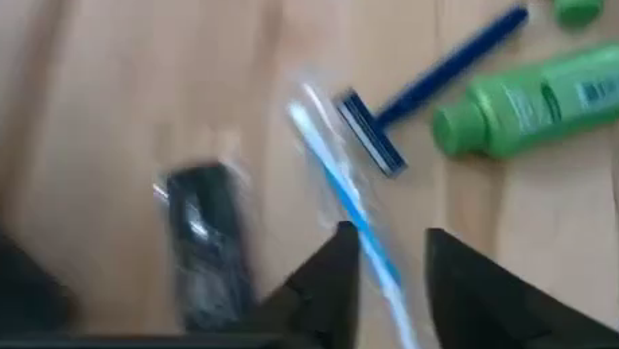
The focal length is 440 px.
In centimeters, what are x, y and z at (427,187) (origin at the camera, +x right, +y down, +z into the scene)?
(5.4, 0.6, 19.6)

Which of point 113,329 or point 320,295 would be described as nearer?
point 320,295

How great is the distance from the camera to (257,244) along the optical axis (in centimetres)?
18.8

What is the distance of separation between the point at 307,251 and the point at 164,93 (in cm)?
9.6

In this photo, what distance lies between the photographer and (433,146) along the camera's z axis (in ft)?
0.66

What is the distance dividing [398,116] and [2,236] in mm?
173

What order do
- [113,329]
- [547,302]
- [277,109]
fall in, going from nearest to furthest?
1. [547,302]
2. [113,329]
3. [277,109]

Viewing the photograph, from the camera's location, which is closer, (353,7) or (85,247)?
(85,247)

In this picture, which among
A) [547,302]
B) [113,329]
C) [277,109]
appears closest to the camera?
[547,302]

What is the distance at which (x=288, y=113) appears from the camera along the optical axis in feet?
0.67

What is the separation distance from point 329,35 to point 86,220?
0.14 m

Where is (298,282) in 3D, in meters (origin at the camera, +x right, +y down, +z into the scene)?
(-0.002, 0.018, 0.075)

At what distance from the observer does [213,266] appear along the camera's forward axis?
18.2cm

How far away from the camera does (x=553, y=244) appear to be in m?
0.19

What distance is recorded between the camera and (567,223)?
0.19 metres

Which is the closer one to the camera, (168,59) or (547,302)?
(547,302)

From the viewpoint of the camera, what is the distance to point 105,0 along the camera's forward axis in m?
0.21

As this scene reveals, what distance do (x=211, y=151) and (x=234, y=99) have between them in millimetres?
27

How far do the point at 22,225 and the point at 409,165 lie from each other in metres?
0.17

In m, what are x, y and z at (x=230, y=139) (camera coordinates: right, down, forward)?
(-0.035, -0.016, 0.199)

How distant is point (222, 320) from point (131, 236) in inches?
2.03

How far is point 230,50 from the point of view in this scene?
210 millimetres

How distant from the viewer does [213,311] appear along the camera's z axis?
0.582 ft
